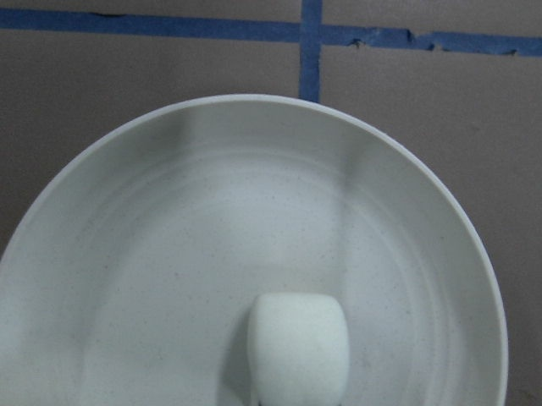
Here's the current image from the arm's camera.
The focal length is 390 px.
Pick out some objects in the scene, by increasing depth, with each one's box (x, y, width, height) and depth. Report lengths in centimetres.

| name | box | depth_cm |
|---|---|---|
| white plate | [0, 95, 507, 311] | 17.7 |
| blue tape | [0, 8, 300, 34] | 18.3 |
| blue tape | [299, 0, 23, 102] | 18.7 |
| blue tape | [321, 25, 221, 32] | 18.8 |

